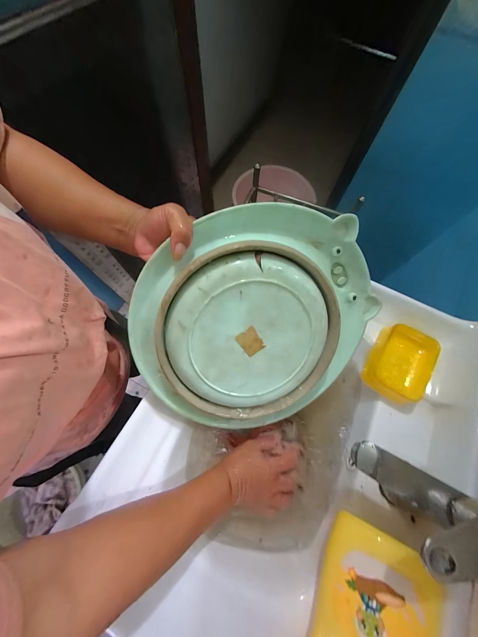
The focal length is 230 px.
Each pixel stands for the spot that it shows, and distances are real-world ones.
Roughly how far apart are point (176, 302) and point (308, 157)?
136.0 cm

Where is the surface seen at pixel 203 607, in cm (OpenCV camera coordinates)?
(-4.6, 37.2, 29.2)

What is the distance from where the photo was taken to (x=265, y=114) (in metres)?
1.088

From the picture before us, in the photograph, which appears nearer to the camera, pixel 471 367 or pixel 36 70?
pixel 471 367

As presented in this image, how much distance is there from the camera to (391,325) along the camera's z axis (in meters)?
0.416

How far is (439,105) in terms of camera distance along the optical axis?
48.4cm

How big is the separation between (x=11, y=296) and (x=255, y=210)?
0.243 metres

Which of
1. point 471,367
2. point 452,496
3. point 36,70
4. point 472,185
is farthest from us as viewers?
point 36,70

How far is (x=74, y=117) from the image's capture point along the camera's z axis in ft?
2.610

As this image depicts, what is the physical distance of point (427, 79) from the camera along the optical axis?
0.451m

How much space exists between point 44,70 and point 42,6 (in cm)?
40.8

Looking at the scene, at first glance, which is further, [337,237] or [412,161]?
[412,161]

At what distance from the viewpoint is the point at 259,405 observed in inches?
13.69

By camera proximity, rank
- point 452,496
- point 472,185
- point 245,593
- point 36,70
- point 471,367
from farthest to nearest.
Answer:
point 36,70 > point 472,185 > point 471,367 > point 245,593 > point 452,496

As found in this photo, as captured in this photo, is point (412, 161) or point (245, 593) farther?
point (412, 161)

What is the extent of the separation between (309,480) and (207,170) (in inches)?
56.26

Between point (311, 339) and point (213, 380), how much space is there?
0.148 m

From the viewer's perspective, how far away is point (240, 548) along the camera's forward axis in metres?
0.349

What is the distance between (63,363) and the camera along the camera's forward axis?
0.226 metres

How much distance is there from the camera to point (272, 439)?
0.373m

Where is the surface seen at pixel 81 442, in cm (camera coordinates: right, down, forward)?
(-25.5, 20.1, 36.6)

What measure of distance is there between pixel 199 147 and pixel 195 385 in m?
1.309

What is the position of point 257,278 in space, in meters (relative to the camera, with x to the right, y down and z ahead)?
(0.022, -0.048, 0.272)
